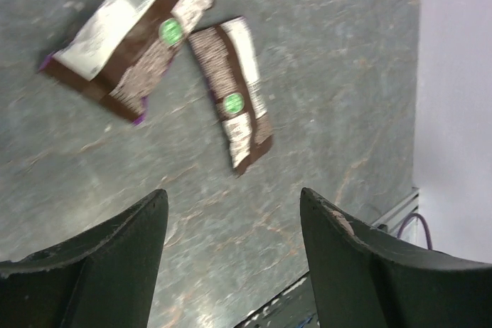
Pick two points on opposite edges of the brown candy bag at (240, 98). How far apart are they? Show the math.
Actual size ≈ 12.6 cm
Edge pixels: (215, 25), (261, 155)
Apparent size = √((261 − 215)² + (155 − 25)²) = 138 px
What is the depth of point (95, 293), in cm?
7.3
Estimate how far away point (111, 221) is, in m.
0.103
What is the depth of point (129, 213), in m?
0.111
